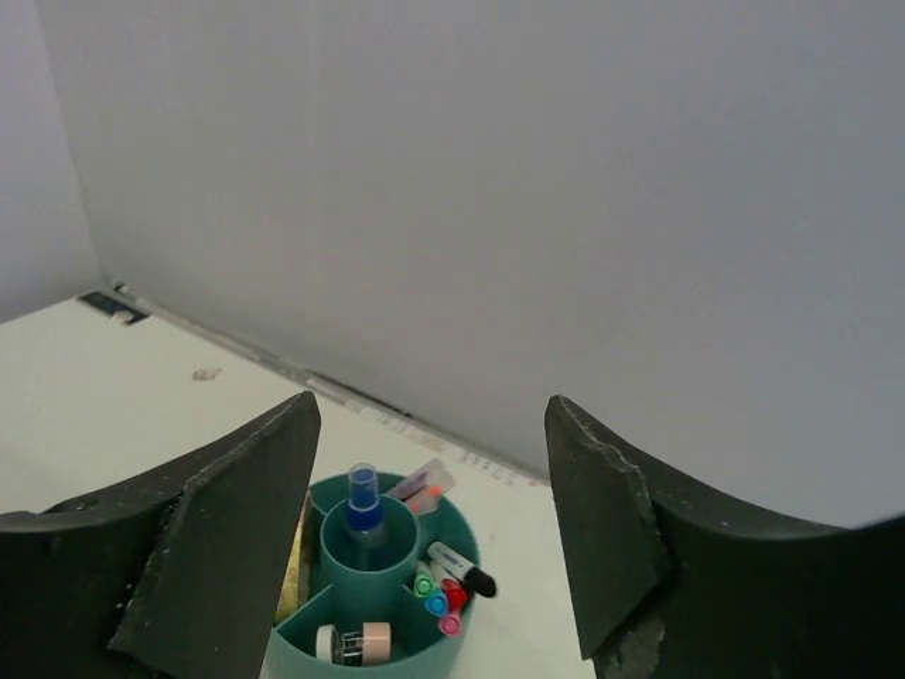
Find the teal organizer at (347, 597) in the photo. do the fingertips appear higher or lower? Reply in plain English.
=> The fingertips are higher in the photo.
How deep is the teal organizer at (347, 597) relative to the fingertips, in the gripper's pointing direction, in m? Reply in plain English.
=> Still 0.014 m.
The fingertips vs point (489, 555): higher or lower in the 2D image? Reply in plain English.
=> The fingertips are higher in the 2D image.
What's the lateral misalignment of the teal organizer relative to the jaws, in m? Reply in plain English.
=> 0.060 m to the left, roughly.
